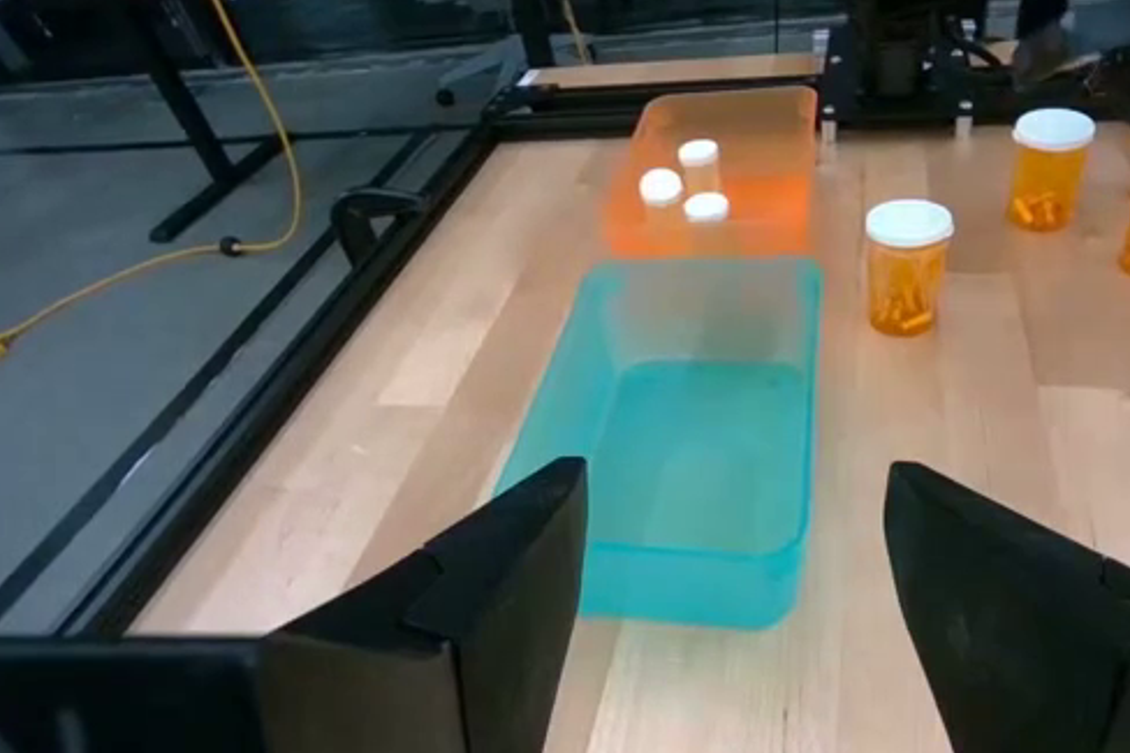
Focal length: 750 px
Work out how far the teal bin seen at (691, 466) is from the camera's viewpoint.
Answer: approx. 386 mm
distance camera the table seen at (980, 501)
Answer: approx. 90 mm
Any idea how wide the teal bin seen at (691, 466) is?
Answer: approx. 146 mm
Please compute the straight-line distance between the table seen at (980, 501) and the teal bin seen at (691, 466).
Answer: approx. 300 mm
